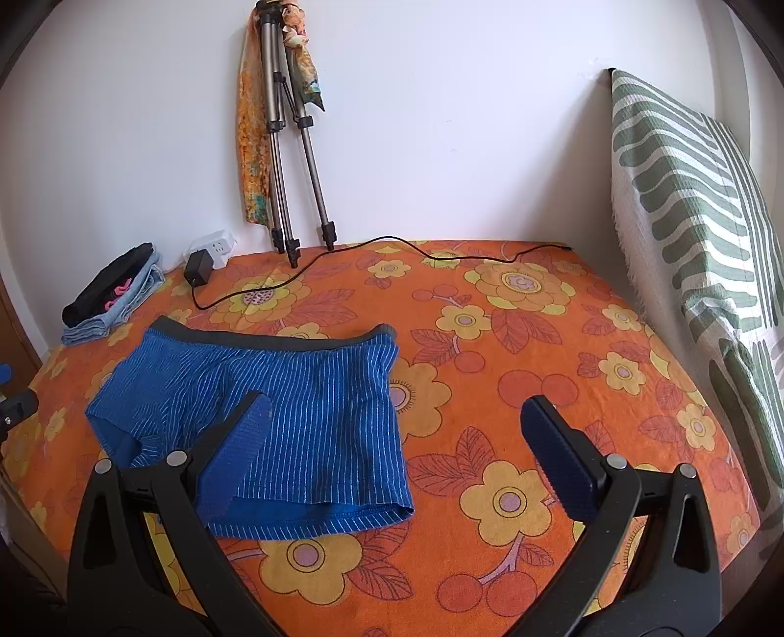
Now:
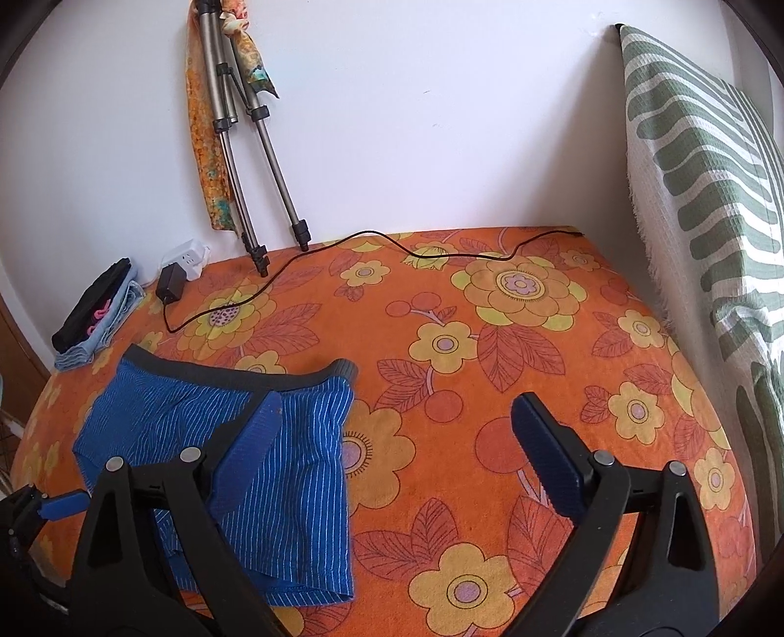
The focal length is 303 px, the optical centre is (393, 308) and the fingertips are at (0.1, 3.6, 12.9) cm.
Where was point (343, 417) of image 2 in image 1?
[390, 366]
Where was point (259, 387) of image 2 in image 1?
[305, 349]
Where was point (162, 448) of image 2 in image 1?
[203, 400]
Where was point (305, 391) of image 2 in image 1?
[355, 346]
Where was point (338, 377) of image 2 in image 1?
[385, 334]
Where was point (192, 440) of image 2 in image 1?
[239, 392]
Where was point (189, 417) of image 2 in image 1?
[236, 372]
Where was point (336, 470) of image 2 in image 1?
[388, 405]
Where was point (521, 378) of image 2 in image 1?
[528, 345]
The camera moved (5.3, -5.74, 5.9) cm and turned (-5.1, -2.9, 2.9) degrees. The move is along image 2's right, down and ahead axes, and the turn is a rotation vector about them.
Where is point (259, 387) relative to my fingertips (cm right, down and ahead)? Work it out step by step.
In image 1: (305, 349)
Lens distortion: too large to triangulate
Estimated depth: about 26.7 cm
Right of the camera: about -13.0 cm
Down from the camera: about 7.7 cm
From the fingertips = (right, down, depth) - fingertips = (-13.0, 7.7, 26.7) - (0.1, 3.6, 12.9) = (-13.1, 4.1, 13.8) cm
Would the fingertips close on that exact spot? no
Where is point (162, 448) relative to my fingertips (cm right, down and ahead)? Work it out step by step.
In image 1: (203, 400)
Lens distortion: too large to triangulate
Estimated depth: about 20.5 cm
Right of the camera: about -22.5 cm
Down from the camera: about 13.5 cm
From the fingertips = (right, down, depth) - fingertips = (-22.5, 13.5, 20.5) - (0.1, 3.6, 12.9) = (-22.6, 9.9, 7.6) cm
Would the fingertips close on that exact spot? no
